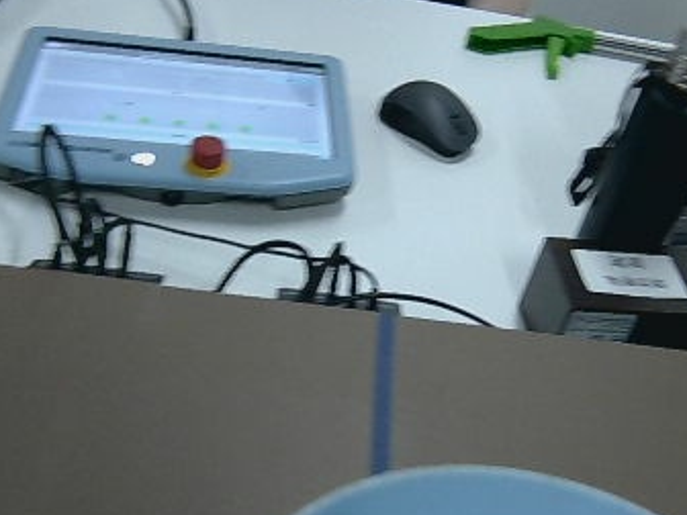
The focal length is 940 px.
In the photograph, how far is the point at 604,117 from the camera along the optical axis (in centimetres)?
100.0

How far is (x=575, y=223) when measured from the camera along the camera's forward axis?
0.84m

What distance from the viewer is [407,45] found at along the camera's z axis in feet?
3.45

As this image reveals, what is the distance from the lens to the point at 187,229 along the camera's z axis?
0.74 m

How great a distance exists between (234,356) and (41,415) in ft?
0.34

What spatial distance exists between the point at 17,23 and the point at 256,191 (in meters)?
0.37

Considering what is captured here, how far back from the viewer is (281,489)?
17.60 inches

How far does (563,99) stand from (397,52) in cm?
18.6

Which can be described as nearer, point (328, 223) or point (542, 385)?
point (542, 385)

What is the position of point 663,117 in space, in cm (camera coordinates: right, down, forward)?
(22.3, -9.7, 65.4)

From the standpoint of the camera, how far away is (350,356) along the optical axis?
52.2 centimetres

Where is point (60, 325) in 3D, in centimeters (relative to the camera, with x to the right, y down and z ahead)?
(-15.0, 3.7, 50.7)

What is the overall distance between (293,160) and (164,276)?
0.524 ft

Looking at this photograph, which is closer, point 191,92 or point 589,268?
point 589,268

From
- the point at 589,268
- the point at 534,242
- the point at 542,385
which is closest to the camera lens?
the point at 542,385

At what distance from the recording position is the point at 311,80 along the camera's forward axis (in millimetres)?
897

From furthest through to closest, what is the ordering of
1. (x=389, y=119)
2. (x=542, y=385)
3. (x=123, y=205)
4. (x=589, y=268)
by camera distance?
(x=389, y=119) > (x=123, y=205) > (x=589, y=268) > (x=542, y=385)

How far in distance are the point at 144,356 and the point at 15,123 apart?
1.175 ft

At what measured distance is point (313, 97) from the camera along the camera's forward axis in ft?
2.87

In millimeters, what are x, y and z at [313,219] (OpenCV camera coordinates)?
(-24, -31, 784)

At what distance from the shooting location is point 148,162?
76.0cm

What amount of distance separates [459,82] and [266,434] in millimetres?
620

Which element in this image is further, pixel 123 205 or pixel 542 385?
pixel 123 205
